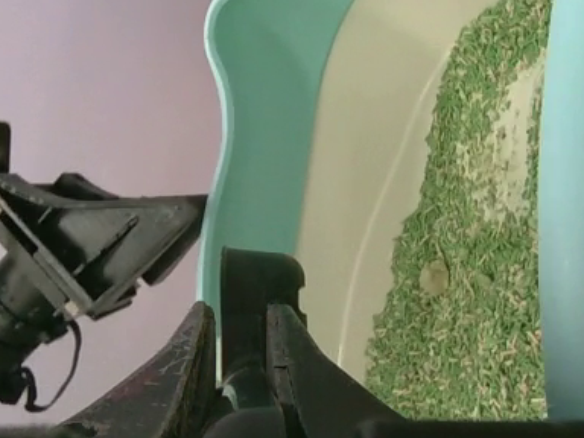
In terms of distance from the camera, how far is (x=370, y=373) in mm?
388

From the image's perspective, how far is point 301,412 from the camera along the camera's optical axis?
0.264ft

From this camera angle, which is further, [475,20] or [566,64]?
[475,20]

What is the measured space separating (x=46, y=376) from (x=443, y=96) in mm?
565

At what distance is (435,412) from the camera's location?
34.2cm

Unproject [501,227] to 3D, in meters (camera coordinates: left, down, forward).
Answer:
(-0.118, 0.005, 0.342)

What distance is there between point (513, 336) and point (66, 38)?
63.8 cm

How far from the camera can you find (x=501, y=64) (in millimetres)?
363

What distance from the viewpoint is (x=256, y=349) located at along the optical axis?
0.144m

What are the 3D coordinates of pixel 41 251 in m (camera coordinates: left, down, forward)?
(0.144, 0.019, 0.336)

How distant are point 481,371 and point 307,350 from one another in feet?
0.757

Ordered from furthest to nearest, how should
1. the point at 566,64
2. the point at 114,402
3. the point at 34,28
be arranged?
1. the point at 34,28
2. the point at 566,64
3. the point at 114,402

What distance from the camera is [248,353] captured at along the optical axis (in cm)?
14.2

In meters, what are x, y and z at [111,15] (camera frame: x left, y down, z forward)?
(0.226, -0.254, 0.741)

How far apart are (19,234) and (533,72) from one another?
12.22 inches

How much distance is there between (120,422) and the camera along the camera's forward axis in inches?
2.98

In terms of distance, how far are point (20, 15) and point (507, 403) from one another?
0.684 meters

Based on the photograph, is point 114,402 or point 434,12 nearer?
point 114,402

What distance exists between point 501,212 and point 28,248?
0.275 m

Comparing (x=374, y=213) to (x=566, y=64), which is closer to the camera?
(x=566, y=64)

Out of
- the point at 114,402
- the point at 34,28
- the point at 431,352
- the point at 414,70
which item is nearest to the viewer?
the point at 114,402

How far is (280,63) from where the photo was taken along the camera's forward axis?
1.253 ft

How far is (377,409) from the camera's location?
0.275 feet
